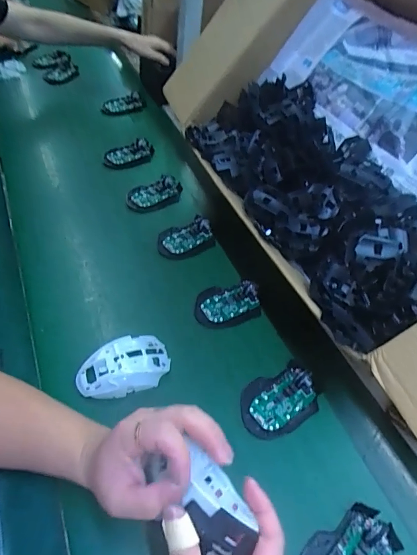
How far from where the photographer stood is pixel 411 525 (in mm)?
420

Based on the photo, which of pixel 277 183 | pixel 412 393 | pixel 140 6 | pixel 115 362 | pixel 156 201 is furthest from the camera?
pixel 140 6

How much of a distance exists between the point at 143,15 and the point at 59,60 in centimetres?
27.9

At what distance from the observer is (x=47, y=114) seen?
3.277 feet

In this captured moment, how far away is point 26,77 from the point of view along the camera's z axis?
991 millimetres

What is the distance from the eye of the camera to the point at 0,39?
3.412 feet

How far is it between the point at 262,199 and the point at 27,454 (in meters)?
0.41

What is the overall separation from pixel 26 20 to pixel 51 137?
0.854ft

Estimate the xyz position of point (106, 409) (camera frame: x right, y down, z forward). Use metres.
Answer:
(-0.124, 0.161, 0.459)

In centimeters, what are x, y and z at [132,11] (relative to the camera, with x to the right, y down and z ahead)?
(-23.1, -81.2, 114.7)

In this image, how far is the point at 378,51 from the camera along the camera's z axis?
1.801ft

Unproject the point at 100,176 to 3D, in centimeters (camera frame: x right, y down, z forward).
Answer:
(-22.3, -21.0, 77.9)

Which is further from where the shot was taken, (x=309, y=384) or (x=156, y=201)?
(x=156, y=201)

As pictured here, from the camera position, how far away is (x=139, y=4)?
1.07m

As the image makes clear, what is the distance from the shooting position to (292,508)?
0.41 m

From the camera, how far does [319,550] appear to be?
38.4cm

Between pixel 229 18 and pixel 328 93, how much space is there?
242 millimetres

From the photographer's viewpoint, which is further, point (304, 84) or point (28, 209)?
point (28, 209)

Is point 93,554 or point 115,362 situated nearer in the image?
point 93,554

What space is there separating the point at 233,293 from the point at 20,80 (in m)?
0.86

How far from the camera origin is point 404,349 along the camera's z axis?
1.204ft

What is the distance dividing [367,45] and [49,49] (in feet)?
2.79

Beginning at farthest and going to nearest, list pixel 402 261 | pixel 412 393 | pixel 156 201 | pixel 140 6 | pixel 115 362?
1. pixel 140 6
2. pixel 156 201
3. pixel 115 362
4. pixel 402 261
5. pixel 412 393
